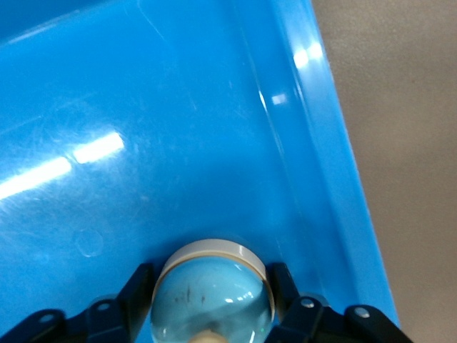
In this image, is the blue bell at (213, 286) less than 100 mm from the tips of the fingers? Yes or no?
Yes
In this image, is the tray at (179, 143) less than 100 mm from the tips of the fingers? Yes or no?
Yes
